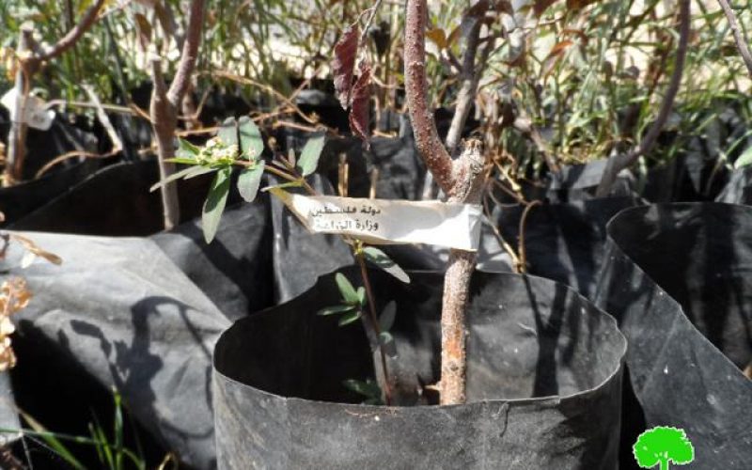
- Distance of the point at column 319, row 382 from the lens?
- 25.2 in
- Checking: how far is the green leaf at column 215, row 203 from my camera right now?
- 21.7 in
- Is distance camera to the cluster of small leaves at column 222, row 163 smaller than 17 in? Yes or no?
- no
